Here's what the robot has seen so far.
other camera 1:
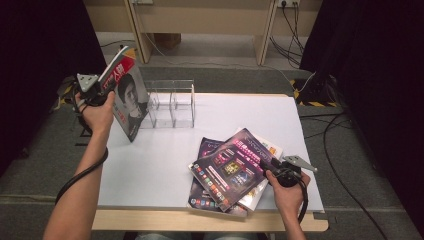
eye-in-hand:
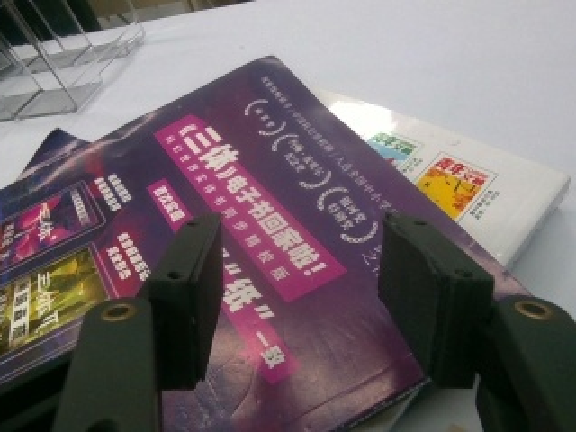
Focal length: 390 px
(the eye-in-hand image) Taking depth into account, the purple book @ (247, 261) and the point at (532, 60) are 218 millimeters apart.
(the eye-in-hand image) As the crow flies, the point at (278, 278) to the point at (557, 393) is 95 millimeters.
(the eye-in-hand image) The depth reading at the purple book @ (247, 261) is 145 millimeters.
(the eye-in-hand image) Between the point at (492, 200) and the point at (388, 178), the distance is 41 millimeters.
